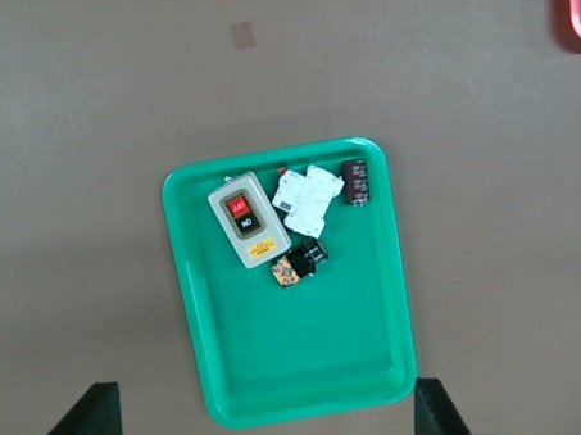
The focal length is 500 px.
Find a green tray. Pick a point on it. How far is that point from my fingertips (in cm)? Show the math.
Where the fingertips would meet: pixel (270, 389), depth ≈ 16.4 cm
Green tray: pixel (325, 344), depth ≈ 62.9 cm
Forward = object depth - fingertip depth = 62.9 - 16.4 = 46.5 cm
Right of the fingertips ≈ 4.0 cm
Down from the fingertips ≈ 11.8 cm
Total distance = √(forward² + right² + down²) = √(46.5² + 4.0² + 11.8²) = 48.1 cm
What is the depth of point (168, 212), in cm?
57.9
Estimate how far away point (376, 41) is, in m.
0.579
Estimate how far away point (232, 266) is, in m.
0.613
